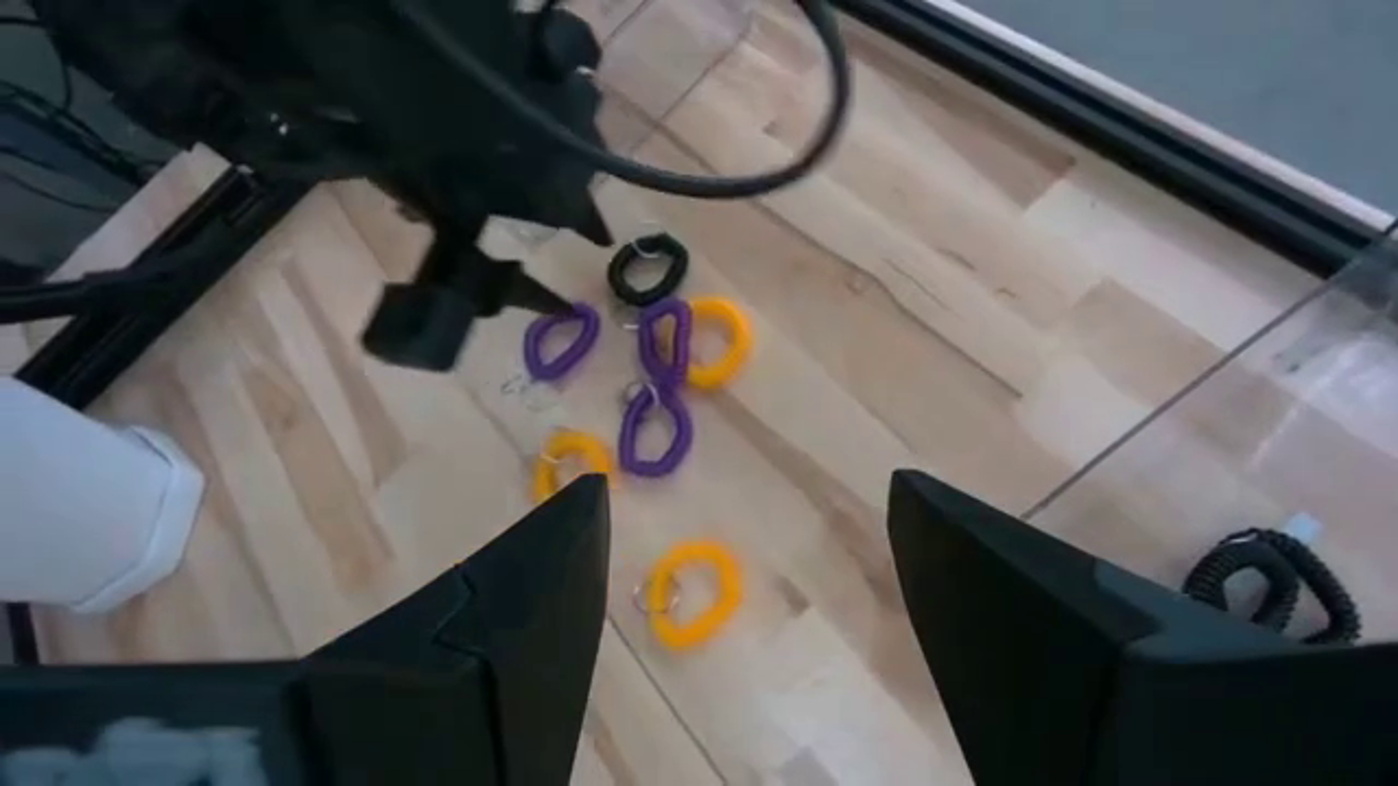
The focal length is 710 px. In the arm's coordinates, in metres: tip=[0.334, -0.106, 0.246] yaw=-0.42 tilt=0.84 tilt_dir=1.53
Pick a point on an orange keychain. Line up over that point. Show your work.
Orange keychain: pixel (695, 553)
Spot straight below the gripper: (927, 631)
Error right in the image ≈ -0.112 m
Error up in the image ≈ 0.041 m
Image right, in the arm's axes = (cos(yaw), sin(yaw)) = (cos(-0.42), sin(-0.42)) = (0.913, -0.408)
Image up, in the arm's axes = (-sin(yaw), cos(yaw)) = (0.408, 0.913)
Move = error right * image right + error up * image up = -0.112 * (0.913, -0.408) + 0.041 * (0.408, 0.913) = (-0.086, 0.083) m
Target = tip + move = (0.334, -0.106) + (-0.086, 0.083) = (0.248, -0.023) m
Length of the move = sqrt((-0.086)^2 + 0.083^2) = 0.120 m
Lined up before the move (within 0.02 m)? 0.120 >= 0.02, so no
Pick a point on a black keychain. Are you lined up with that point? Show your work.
Black keychain: pixel (658, 247)
Spot straight below the gripper: (927, 631)
Error right in the image ≈ -0.133 m
Error up in the image ≈ 0.230 m
Image right, in the arm's axes = (cos(yaw), sin(yaw)) = (cos(-0.42), sin(-0.42)) = (0.913, -0.408)
Image up, in the arm's axes = (-sin(yaw), cos(yaw)) = (0.408, 0.913)
Move = error right * image right + error up * image up = -0.133 * (0.913, -0.408) + 0.230 * (0.408, 0.913) = (-0.028, 0.264) m
Target = tip + move = (0.334, -0.106) + (-0.028, 0.264) = (0.306, 0.158) m
Length of the move = sqrt((-0.028)^2 + 0.264^2) = 0.265 m
Lined up (within 0.02 m)? 0.265 >= 0.02, so no
